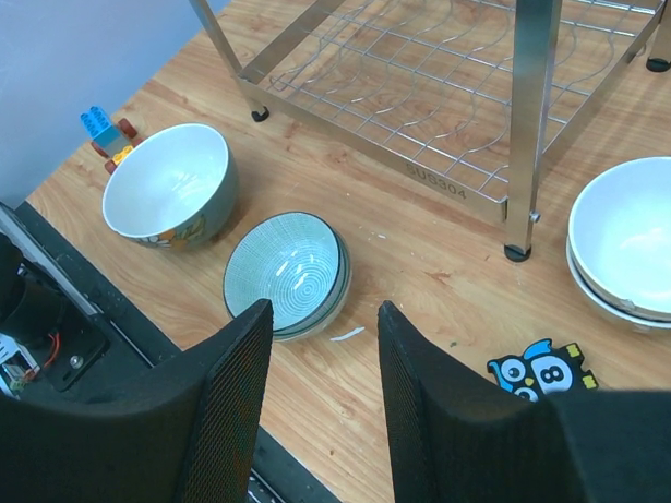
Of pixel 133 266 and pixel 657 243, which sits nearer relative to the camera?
pixel 657 243

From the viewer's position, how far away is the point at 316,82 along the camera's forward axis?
0.625 m

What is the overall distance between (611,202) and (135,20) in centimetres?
75.8

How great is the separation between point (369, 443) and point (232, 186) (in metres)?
0.292

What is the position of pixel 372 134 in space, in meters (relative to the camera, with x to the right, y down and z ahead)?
(0.044, -0.136, 0.547)

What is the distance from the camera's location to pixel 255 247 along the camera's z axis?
1.420 ft

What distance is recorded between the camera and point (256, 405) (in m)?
0.117

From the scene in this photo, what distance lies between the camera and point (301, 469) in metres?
0.392

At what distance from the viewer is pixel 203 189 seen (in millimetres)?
576

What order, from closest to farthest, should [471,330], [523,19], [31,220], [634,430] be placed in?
[634,430] < [523,19] < [471,330] < [31,220]

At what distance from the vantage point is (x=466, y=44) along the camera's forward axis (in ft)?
1.884

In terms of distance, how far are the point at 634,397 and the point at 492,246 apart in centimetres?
41.8

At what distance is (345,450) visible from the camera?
0.384 m

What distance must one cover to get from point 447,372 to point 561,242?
0.374 meters

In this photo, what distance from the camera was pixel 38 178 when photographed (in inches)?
30.15

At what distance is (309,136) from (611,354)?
0.398 m

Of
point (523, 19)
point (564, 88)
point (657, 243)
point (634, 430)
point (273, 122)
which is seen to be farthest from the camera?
point (273, 122)

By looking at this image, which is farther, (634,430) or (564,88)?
(564,88)

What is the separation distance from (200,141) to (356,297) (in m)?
0.266

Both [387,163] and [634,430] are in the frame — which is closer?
[634,430]

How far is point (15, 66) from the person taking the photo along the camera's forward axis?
674 millimetres

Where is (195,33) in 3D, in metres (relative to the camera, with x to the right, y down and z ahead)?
(-0.252, -0.394, 0.844)

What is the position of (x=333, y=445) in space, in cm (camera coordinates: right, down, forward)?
(-0.2, 16.1, 38.9)
